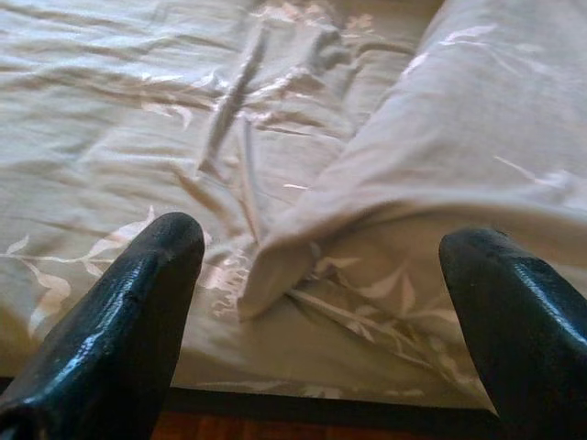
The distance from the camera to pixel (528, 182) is 0.288 metres.
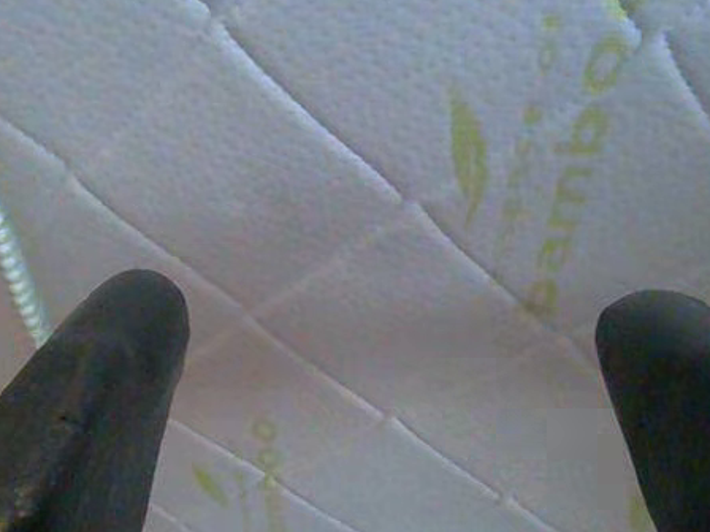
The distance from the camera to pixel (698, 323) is 0.084 metres.
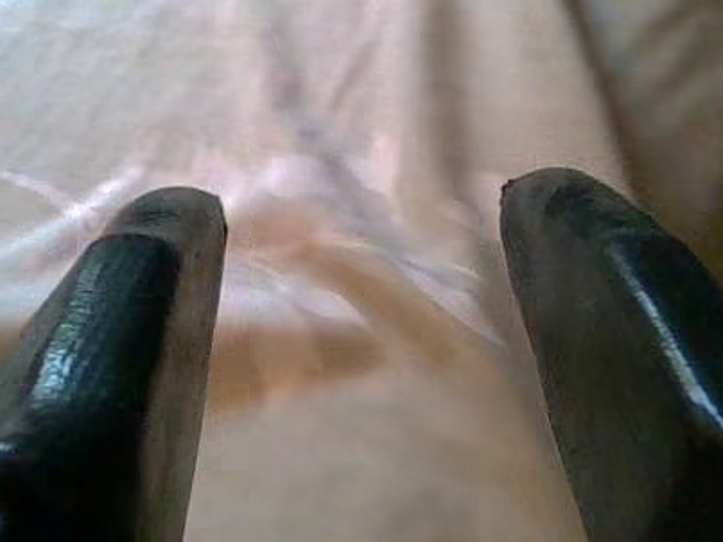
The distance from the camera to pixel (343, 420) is 0.194 metres.
